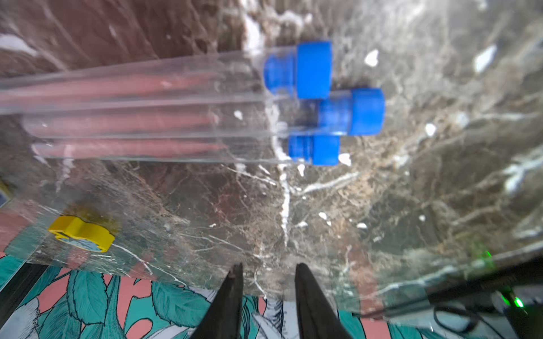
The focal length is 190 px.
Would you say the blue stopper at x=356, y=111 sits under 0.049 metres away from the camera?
no

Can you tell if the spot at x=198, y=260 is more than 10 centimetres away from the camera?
yes

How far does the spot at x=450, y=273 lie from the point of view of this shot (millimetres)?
185 millimetres

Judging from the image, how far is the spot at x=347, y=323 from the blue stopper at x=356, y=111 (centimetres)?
48.6 centimetres

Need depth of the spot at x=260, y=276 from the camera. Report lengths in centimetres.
26.8 centimetres

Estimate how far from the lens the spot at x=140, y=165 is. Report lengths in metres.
0.120 metres

